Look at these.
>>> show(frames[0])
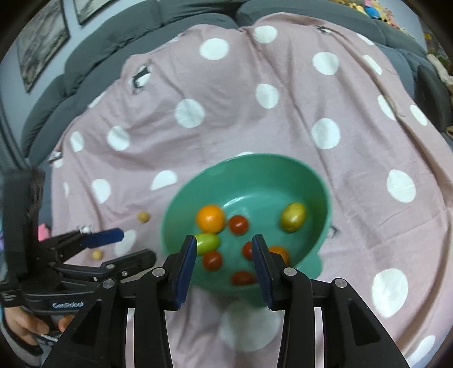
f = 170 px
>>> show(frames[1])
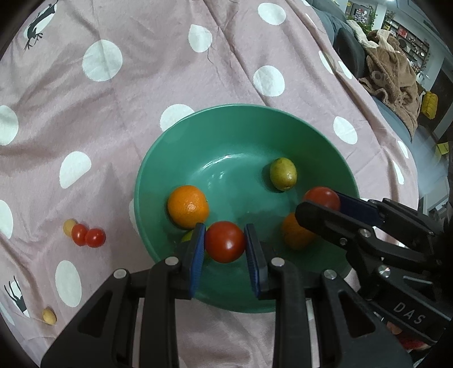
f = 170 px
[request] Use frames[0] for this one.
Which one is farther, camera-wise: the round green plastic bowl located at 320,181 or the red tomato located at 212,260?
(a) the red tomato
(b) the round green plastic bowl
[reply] a
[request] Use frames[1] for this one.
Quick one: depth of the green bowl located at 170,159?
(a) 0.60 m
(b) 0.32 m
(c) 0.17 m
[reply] c
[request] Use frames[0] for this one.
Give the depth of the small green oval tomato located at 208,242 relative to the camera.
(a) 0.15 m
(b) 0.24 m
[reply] b
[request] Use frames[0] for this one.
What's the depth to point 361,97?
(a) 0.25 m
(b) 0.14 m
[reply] a
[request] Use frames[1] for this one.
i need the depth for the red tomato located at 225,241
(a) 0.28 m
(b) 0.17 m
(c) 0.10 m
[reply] c
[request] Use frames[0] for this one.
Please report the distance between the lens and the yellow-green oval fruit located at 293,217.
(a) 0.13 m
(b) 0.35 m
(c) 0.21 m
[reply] c
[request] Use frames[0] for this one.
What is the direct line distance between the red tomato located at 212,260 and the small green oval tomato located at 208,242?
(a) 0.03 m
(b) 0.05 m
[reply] a
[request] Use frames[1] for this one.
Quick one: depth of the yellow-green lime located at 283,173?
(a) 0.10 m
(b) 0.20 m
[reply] b
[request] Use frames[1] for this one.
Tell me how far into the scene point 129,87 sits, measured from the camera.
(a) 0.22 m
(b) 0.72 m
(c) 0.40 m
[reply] a
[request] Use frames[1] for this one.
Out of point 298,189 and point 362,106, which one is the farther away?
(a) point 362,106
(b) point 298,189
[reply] a
